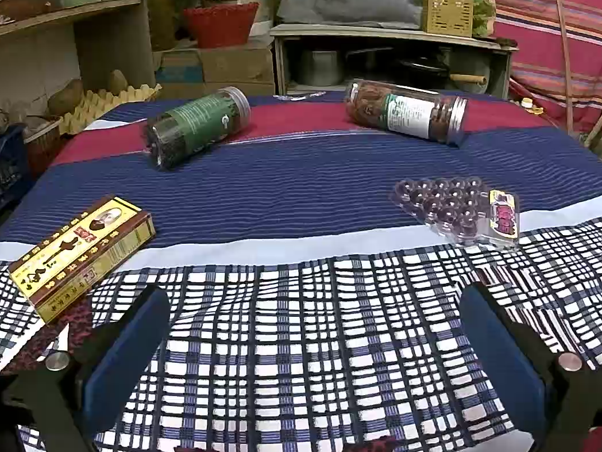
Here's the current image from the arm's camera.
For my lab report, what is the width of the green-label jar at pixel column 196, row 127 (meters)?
0.058
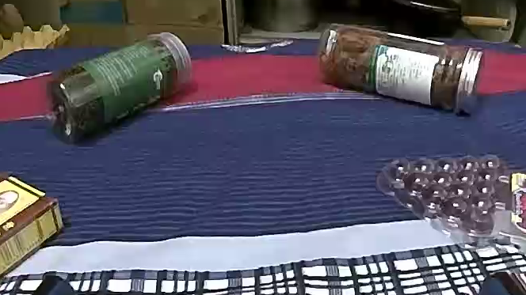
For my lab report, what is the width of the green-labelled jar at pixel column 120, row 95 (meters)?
0.058
